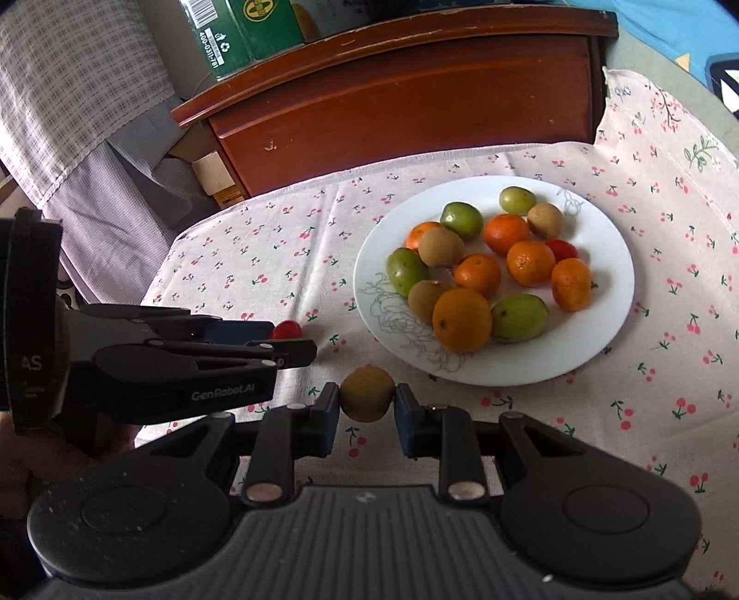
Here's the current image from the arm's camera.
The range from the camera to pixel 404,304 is nine inches.
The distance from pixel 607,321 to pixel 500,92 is ten inches.
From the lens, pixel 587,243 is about eight inches away.
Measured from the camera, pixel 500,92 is eleven inches away.
